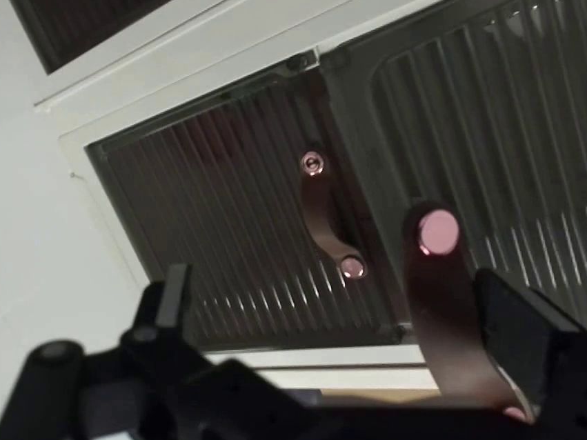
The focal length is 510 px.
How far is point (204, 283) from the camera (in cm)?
41.8
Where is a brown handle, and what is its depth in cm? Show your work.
Pixel: (339, 250)
Edges: (302, 155), (349, 278)
Size in the image = √((349 - 302)² + (278 - 155)²) = 132 px
Real size ≈ 8.7 cm
Distance = focal length × real size / size in the image = 510 × 8.7 / 132 = 33.6 cm
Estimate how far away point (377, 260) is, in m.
0.329
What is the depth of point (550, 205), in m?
0.295
